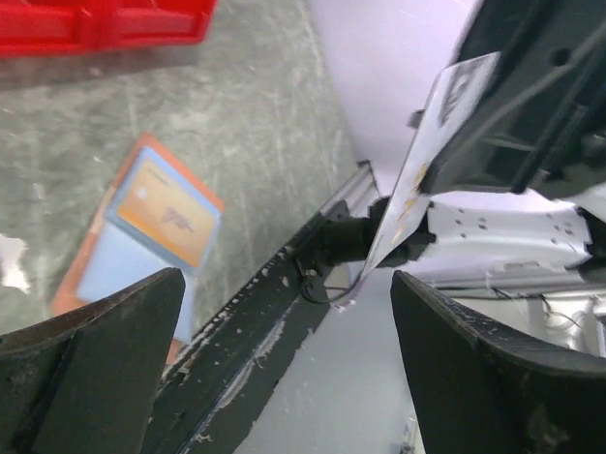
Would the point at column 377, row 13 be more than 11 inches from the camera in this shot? yes
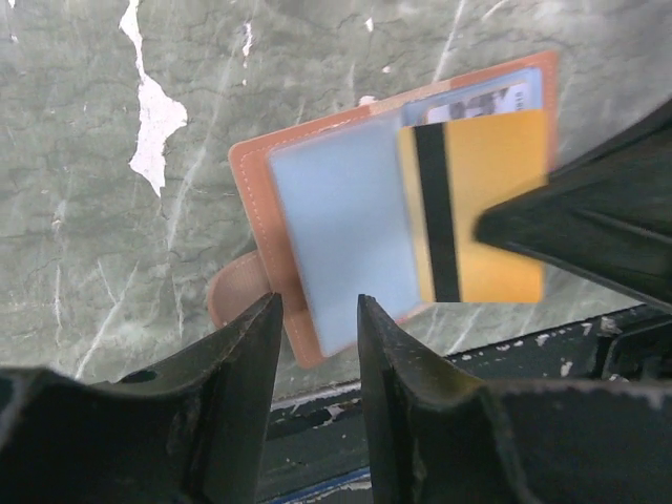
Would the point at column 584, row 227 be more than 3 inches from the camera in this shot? yes
